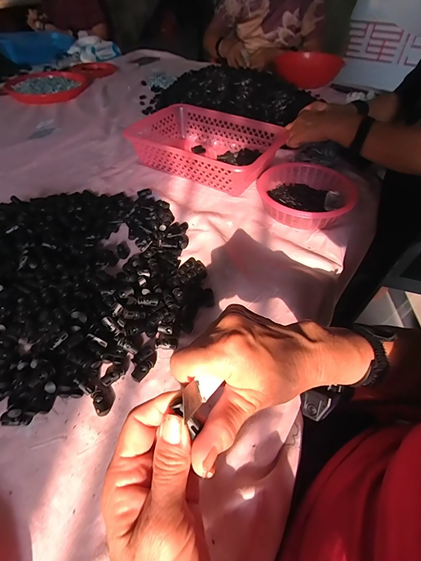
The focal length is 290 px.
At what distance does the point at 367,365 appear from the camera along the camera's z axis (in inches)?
10.48

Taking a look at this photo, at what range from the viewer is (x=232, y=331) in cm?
21.2

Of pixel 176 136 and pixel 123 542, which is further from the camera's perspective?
pixel 176 136

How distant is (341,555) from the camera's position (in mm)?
223

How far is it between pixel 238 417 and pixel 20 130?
907mm

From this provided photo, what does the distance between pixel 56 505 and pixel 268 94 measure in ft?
3.063

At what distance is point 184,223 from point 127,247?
105mm

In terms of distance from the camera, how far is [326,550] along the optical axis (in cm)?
23.2

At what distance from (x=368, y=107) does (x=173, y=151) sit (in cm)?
54.0

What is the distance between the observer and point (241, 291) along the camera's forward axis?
424mm

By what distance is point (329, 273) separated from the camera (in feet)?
1.460

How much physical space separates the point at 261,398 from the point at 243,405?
0.047 feet

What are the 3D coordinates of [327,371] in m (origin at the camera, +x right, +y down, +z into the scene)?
(0.097, 0.075, 0.242)

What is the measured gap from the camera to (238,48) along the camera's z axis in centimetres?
98.0

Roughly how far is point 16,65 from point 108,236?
1043 mm

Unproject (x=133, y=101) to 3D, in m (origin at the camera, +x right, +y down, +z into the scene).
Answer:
(-0.234, -0.542, 0.887)

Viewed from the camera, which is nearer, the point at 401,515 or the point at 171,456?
the point at 171,456

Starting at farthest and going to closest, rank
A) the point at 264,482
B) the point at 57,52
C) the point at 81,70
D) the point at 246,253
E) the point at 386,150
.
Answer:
the point at 57,52 > the point at 81,70 > the point at 386,150 > the point at 246,253 > the point at 264,482

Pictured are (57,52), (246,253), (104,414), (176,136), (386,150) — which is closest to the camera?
(104,414)

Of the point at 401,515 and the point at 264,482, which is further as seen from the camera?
the point at 264,482

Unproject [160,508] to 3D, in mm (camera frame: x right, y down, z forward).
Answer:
(-28, 128, 165)

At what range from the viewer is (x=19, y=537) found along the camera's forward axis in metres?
0.247

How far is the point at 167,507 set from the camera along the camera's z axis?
0.542 ft
